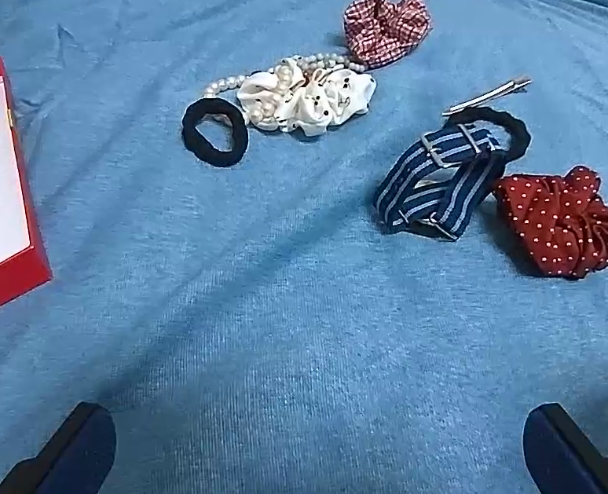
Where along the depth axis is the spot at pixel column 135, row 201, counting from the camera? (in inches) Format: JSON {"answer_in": 11.1}
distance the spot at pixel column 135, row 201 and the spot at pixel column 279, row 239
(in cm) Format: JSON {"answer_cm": 9.6}
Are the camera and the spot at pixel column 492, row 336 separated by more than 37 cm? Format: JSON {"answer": false}
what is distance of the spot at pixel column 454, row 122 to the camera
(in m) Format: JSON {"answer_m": 0.321}
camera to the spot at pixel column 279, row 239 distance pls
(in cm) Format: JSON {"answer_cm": 25.6}
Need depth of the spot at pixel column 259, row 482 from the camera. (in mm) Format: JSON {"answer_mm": 182}
